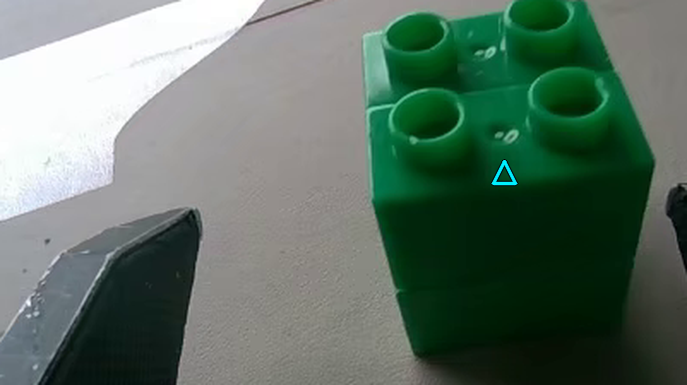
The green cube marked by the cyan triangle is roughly 1.3 inches across.
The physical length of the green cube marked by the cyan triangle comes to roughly 1.9 inches.
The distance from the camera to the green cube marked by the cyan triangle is 3.1 inches.
